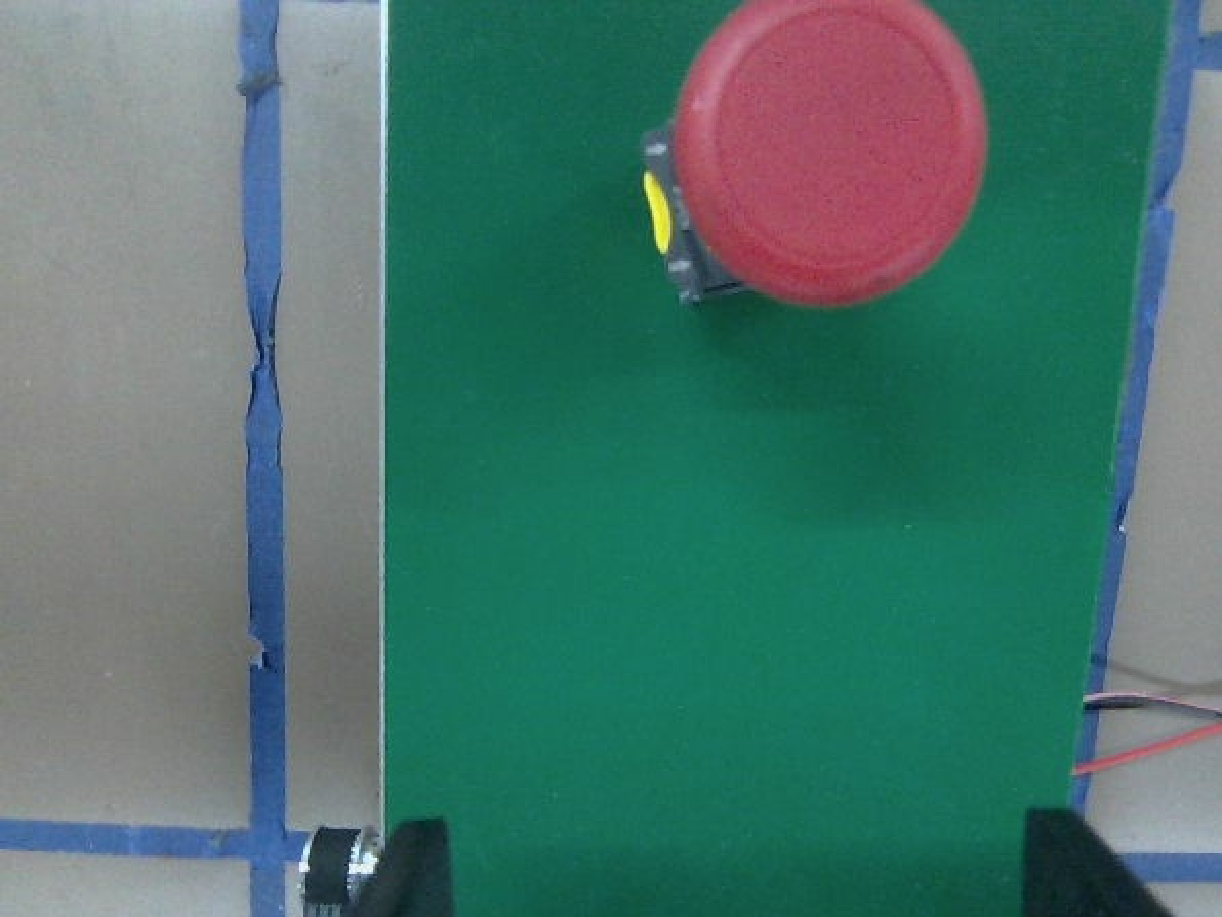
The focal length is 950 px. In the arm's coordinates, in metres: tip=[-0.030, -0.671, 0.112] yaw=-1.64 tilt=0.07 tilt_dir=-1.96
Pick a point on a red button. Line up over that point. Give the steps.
Red button: at (833, 144)
Going straight down, the gripper lands at: (703, 737)
Offset right in the image ~ 0.014 m
Offset up in the image ~ 0.108 m
Image right, in the arm's axes = (cos(yaw), sin(yaw)) = (cos(-1.64), sin(-1.64)) = (-0.069, -0.998)
Image up, in the arm's axes = (-sin(yaw), cos(yaw)) = (0.998, -0.069)
Move = offset right * image right + offset up * image up = 0.014 * (-0.069, -0.998) + 0.108 * (0.998, -0.069) = (0.107, -0.021) m
Goal = tip + move = (-0.030, -0.671) + (0.107, -0.021) = (0.077, -0.692) m
Length of the move = sqrt(0.107**2 + (-0.021)**2) = 0.109 m
Already lined up (within 0.02 m)? 0.109 >= 0.02, so no
